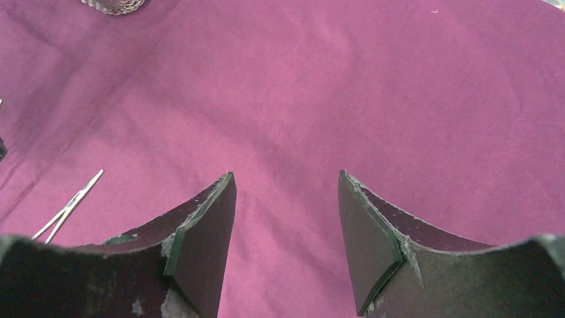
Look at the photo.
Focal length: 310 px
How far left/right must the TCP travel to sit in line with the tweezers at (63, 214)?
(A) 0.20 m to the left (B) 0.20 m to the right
(A)
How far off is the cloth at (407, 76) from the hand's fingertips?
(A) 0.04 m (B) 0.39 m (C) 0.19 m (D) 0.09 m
(C)
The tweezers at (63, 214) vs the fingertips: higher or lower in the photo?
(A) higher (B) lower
(B)
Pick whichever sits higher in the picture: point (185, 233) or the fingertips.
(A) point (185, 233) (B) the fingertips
(B)
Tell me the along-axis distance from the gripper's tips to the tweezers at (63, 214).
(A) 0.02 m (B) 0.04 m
(B)
